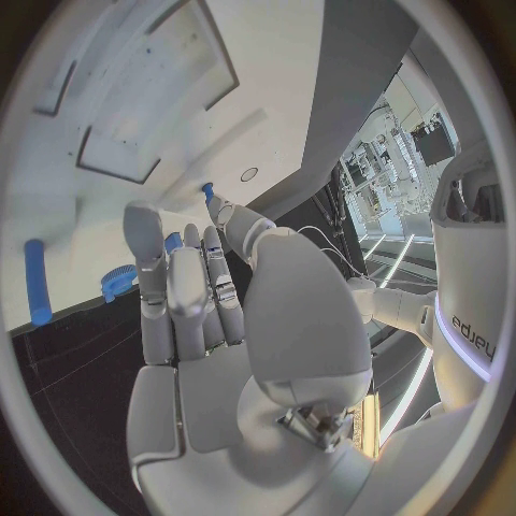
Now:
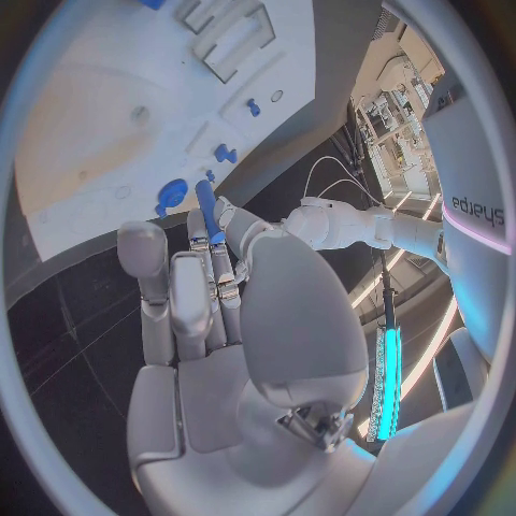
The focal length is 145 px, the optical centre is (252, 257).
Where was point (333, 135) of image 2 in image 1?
[315, 195]
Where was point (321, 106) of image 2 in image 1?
[307, 174]
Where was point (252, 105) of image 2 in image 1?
[207, 191]
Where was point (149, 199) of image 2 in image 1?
[93, 286]
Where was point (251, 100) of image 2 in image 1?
[206, 185]
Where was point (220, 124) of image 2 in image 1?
[167, 214]
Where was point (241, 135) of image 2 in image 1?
[201, 218]
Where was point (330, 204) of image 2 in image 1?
hidden
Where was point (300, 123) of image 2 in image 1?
[280, 192]
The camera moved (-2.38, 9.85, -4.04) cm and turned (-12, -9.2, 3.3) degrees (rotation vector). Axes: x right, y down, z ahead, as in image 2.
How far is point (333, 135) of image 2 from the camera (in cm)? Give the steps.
In image 1: (315, 195)
Lens distortion: too large to triangulate
Depth ~ 55.6 cm
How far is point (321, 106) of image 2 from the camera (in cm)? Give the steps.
In image 1: (307, 174)
Lens distortion: too large to triangulate
Depth ~ 27.2 cm
